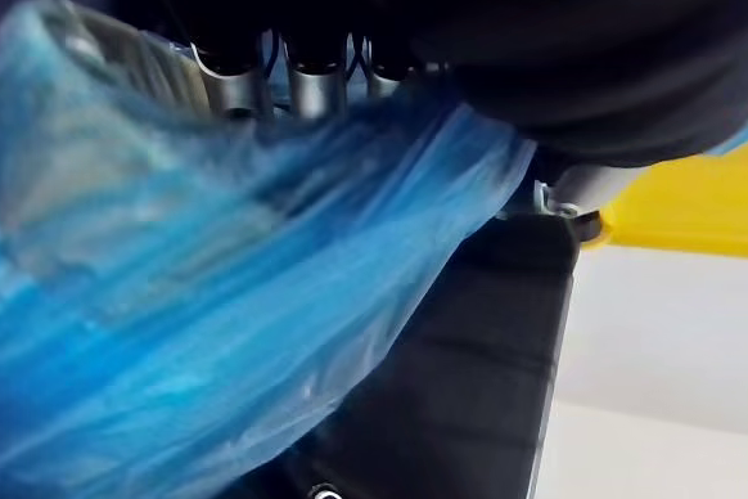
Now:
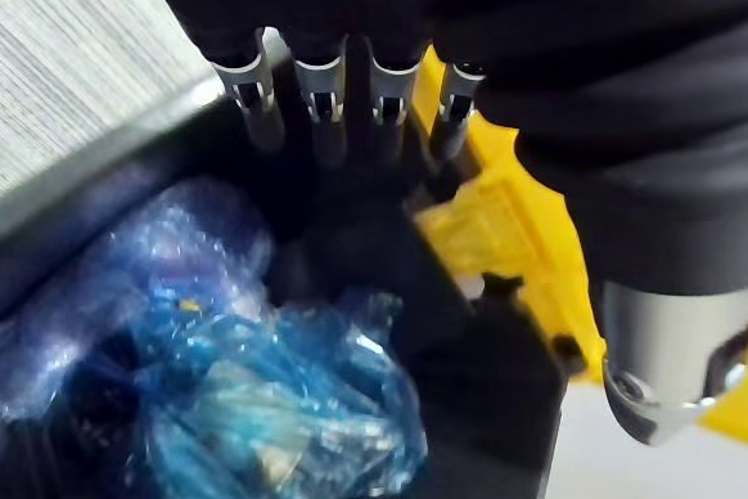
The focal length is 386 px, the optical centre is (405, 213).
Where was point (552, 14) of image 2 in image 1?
on the gripper
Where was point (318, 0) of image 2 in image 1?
on the gripper
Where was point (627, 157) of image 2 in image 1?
on the gripper
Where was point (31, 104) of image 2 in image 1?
out of view
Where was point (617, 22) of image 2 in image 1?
on the gripper
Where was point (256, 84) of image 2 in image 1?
on the gripper
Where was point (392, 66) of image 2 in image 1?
on the gripper
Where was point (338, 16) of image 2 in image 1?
on the gripper
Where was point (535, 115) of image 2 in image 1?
on the gripper
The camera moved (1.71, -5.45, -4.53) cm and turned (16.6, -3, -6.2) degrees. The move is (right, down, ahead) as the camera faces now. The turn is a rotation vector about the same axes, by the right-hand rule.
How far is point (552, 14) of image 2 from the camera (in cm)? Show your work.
In image 1: it moves with the camera, so can't triangulate
Depth by eye ≈ 5.5 cm
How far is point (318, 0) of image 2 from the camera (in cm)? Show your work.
In image 1: it moves with the camera, so can't triangulate
Depth by eye ≈ 7.5 cm
